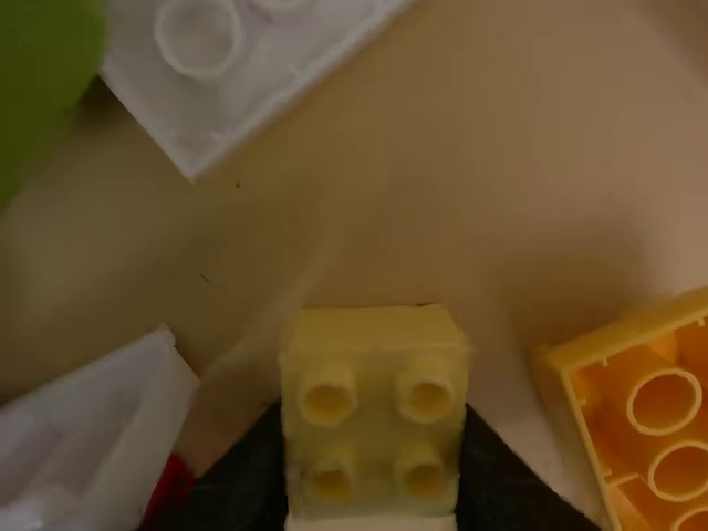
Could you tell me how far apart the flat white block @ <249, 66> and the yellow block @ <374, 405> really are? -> About 5.9 centimetres, straight-line.
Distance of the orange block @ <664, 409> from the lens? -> I'd say 7.7 centimetres.
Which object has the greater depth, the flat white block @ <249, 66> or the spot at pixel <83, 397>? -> The spot at pixel <83, 397> is deeper.
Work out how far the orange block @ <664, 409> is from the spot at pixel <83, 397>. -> ~11.2 centimetres
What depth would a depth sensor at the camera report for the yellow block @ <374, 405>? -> Depth: 7.5 centimetres.
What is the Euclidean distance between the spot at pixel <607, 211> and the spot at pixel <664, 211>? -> Looks like 1.2 centimetres.
